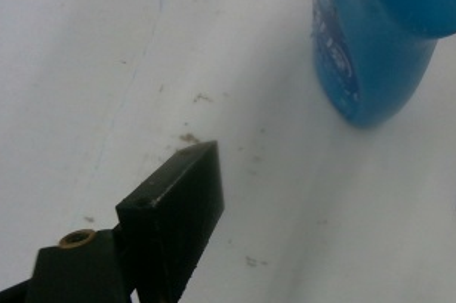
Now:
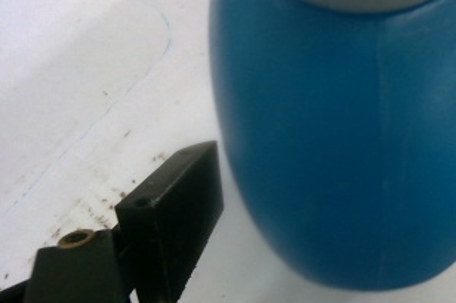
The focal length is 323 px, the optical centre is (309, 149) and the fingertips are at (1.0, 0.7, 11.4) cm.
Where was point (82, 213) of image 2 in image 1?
[154, 163]
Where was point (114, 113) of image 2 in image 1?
[141, 75]
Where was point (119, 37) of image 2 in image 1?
[110, 9]
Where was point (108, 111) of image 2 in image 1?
[135, 76]
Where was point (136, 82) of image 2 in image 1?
[148, 43]
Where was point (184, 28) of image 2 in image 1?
out of view
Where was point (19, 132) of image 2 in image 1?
[63, 119]
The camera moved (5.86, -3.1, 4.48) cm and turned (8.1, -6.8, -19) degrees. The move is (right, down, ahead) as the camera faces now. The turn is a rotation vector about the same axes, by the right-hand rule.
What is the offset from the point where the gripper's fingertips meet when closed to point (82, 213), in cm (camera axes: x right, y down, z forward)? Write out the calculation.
Match in image 1: (154, 163)
Lens distortion: small
Without the rotation = (154, 163) rotated by (-8.1, 6.8, 19) degrees = (194, 163)
Disparity in x = 194 − 82 = 112 px
Pixels from centre = 194 − 309 = -115 px
Depth = (focal length × move right − pixels from centre × move ahead) ÷ disparity = (323 × 5.86 − (-115) × 4.48) ÷ 112 = (1892.78 − (-515.2)) ÷ 112 = 2407.98 ÷ 112 = 21.5 cm
Right of the camera ≈ -15.4 cm
Down from the camera ≈ 4.3 cm
From the fingertips = (right, down, depth) − fingertips = (-15.4, 4.3, 21.5) − (1.0, 0.7, 11.4) = (-16.4, 3.6, 10.1) cm
Between the fingers? no
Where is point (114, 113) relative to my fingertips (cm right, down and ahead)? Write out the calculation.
Match in image 1: (141, 75)
Lens distortion: small
Without the rotation = (141, 75) rotated by (-8.1, 6.8, 19) degrees = (214, 83)
Disparity in x = 214 − 114 = 100 px
Pixels from centre = 214 − 309 = -95 px
Depth = (focal length × move right − pixels from centre × move ahead) ÷ disparity = (323 × 5.86 − (-95) × 4.48) ÷ 100 = (1892.78 − (-425.6)) ÷ 100 = 2318.38 ÷ 100 = 23.2 cm
Right of the camera ≈ -14.2 cm
Down from the camera ≈ -2.7 cm
From the fingertips = (right, down, depth) − fingertips = (-14.2, -2.7, 23.2) − (1.0, 0.7, 11.4) = (-15.2, -3.4, 11.8) cm
Between the fingers? no
